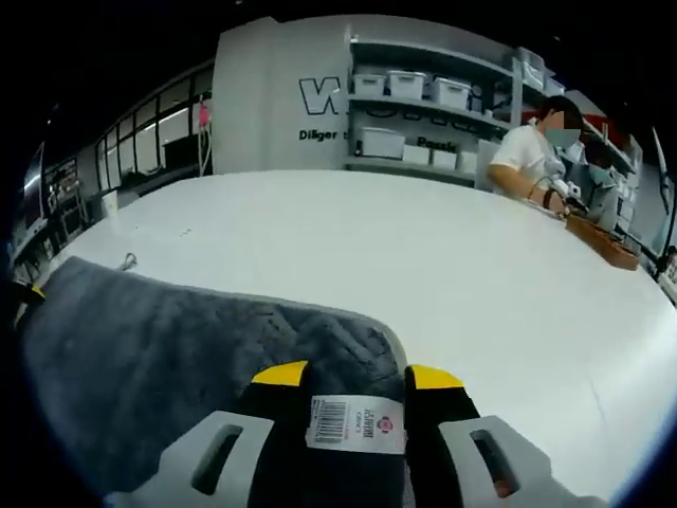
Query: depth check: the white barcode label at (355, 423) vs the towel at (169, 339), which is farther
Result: The towel
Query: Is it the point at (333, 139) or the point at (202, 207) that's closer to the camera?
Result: The point at (202, 207)
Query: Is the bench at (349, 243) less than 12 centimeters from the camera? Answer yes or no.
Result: No
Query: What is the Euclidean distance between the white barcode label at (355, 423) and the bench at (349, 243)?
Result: 20.4 centimeters
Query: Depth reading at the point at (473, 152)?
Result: 178.5 centimeters
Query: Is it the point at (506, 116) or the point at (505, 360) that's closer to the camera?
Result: The point at (505, 360)
